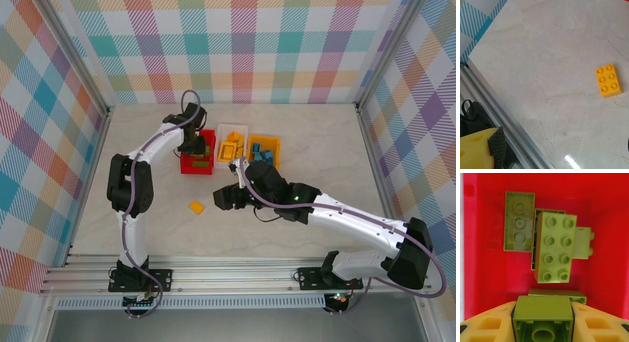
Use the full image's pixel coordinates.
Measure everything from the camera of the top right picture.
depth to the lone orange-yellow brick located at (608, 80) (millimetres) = 313
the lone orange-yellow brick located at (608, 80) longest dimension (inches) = 2.0
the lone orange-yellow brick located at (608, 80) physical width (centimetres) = 3.3
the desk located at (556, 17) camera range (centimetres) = 45.4
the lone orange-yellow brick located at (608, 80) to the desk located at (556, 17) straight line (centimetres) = 21.3
